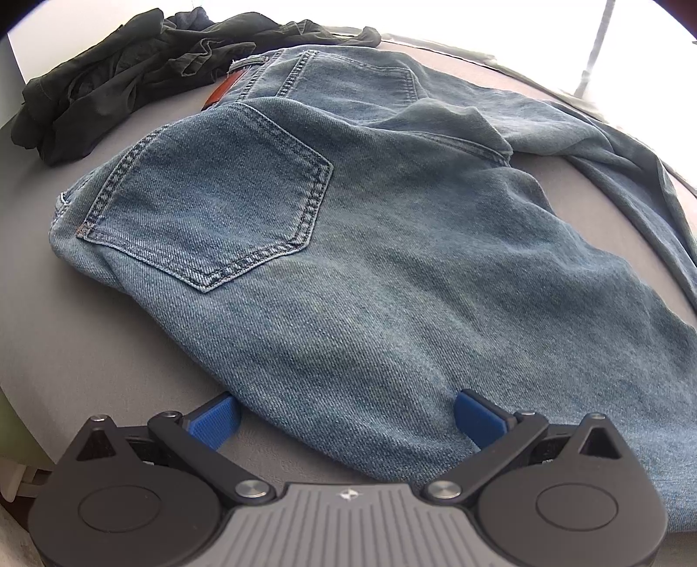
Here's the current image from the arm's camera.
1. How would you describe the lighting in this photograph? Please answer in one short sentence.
The scene is brightly lit from the far side, where the background appears overexposed.
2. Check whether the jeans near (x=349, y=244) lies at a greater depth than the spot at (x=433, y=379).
Yep
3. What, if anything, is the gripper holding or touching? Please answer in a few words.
The edge of some blue denim
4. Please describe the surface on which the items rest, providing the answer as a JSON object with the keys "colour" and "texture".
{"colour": "grey", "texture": "smooth"}
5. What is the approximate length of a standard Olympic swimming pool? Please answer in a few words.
Fifty metres
